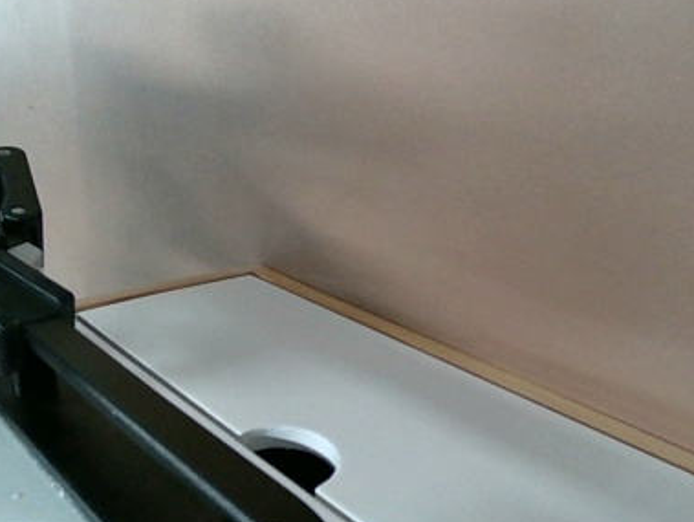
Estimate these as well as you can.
please estimate depth for the handle at (156, 442)
(in cm)

I'd estimate 16.9 cm.

I need to know which of the surface at (616, 455) and the surface at (460, 140) is farther from the camera.

The surface at (460, 140) is further away.

For my depth test, please say which of the surface at (605, 176) and the surface at (414, 68) is the farther object.

The surface at (414, 68) is further.

From the camera, how far is the surface at (533, 61)? (in cm)

The surface at (533, 61) sits about 25.4 cm away.

Kindly provide the distance between the handle at (156, 442) and the surface at (460, 140). (in cm)

That's roughly 17.4 cm.

What's the depth of the surface at (361, 65) in this frame? (in cm)

Estimated at 32.1 cm.

What's the camera depth reading for the surface at (390, 332)? (in cm)

Depth: 32.3 cm.

